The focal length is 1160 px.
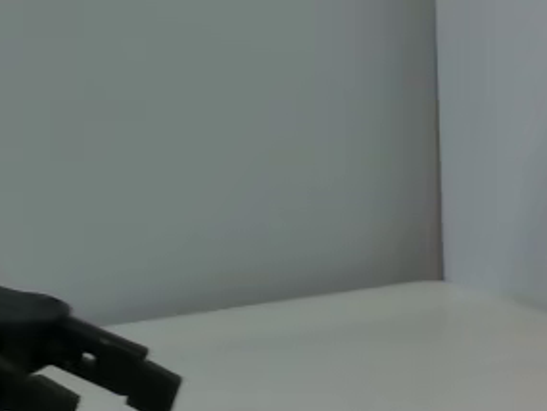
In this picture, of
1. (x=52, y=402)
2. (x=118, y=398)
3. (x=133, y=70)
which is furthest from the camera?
(x=133, y=70)

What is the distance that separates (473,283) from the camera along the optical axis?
0.930 meters

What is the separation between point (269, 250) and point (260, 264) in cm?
1.3

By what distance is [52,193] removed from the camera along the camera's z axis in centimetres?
83.6

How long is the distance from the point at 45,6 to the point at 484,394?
1.287ft

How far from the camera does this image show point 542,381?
68.6cm

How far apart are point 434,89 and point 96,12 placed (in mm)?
292

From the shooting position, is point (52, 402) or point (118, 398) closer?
point (52, 402)

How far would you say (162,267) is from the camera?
890mm

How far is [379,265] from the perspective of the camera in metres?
0.979

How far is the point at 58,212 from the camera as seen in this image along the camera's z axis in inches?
33.11

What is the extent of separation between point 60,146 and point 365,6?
0.266 meters

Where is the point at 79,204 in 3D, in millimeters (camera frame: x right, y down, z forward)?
(-143, -1, 848)

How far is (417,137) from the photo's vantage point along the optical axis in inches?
37.97

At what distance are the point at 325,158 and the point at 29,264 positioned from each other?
0.254 metres

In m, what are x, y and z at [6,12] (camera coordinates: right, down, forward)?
(-0.184, -0.134, 0.790)

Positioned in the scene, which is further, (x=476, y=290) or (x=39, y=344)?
(x=476, y=290)

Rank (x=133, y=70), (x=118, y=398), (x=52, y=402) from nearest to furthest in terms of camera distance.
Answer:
(x=52, y=402) → (x=118, y=398) → (x=133, y=70)

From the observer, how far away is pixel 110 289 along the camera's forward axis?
872 millimetres

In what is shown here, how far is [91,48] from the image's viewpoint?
0.826 meters

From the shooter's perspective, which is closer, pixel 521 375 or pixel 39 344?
pixel 39 344

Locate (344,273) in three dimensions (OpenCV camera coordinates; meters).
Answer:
(0.058, 0.056, 0.967)

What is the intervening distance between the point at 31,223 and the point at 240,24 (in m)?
0.217
